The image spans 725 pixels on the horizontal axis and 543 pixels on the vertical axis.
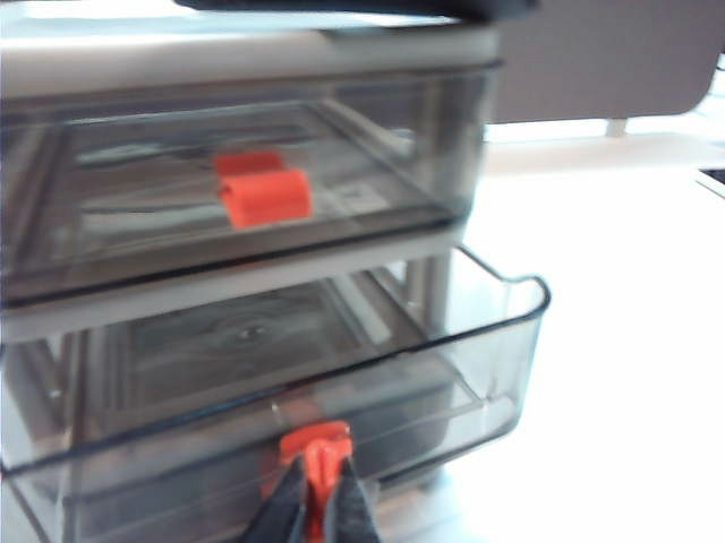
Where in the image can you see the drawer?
(255, 136)

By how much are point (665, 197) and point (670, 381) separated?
0.848 feet

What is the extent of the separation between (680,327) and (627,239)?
11.2 cm

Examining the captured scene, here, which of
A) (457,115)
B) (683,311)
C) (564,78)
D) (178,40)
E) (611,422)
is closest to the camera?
(178,40)

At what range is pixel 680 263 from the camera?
0.337m

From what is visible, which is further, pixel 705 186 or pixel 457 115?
pixel 705 186

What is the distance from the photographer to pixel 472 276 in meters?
0.326

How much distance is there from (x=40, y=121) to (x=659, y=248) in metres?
0.365

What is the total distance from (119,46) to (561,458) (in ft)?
0.643

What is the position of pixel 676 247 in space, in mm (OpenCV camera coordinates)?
(211, -18, 358)

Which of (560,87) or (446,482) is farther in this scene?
(560,87)

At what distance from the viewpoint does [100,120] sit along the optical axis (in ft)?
0.367

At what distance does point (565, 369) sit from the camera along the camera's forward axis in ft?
0.807

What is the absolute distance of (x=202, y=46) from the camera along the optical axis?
110 mm

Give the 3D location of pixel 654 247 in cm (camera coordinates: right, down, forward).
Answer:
(19.5, -1.8, 35.8)

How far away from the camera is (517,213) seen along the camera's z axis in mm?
415

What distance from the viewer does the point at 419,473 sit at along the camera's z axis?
194 millimetres

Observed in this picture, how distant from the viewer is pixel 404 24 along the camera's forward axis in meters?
0.119
